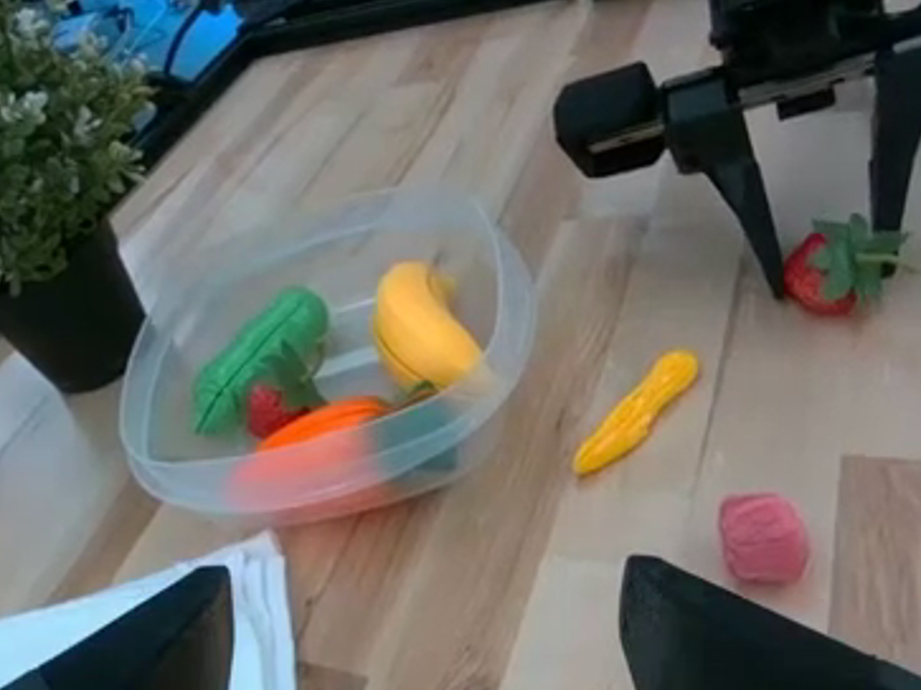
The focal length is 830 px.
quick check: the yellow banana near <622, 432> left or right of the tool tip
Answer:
Right.
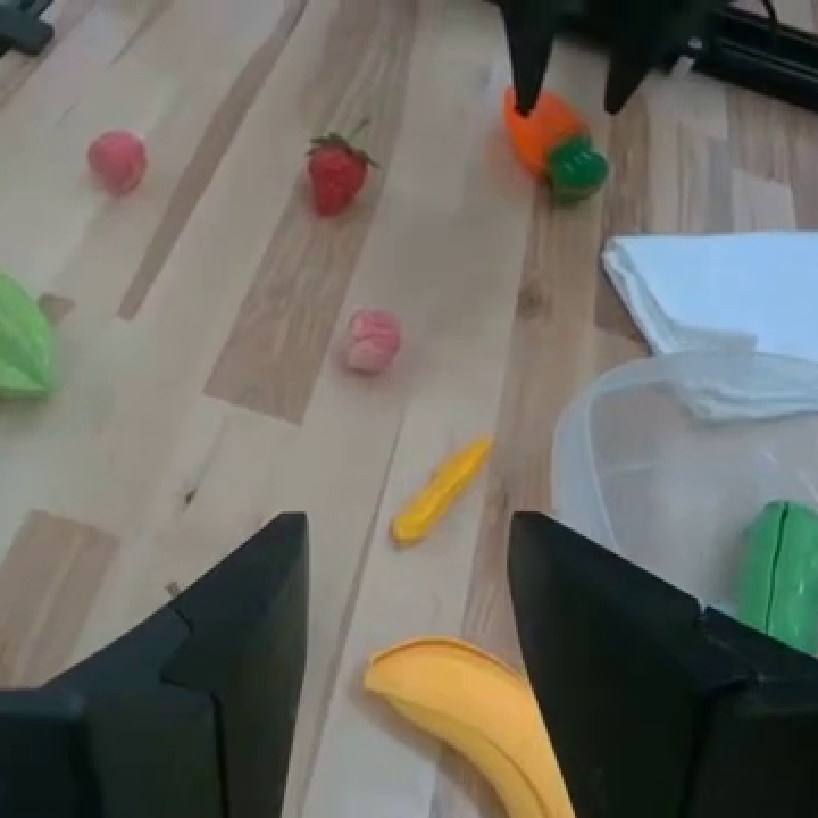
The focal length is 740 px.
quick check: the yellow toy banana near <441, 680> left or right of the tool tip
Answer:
Right.
